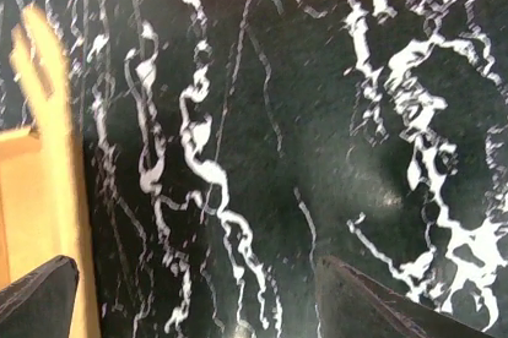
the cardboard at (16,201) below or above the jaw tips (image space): Above.
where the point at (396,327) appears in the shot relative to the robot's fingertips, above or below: Below.
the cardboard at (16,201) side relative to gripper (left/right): Left.
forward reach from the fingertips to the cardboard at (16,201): 18 cm.
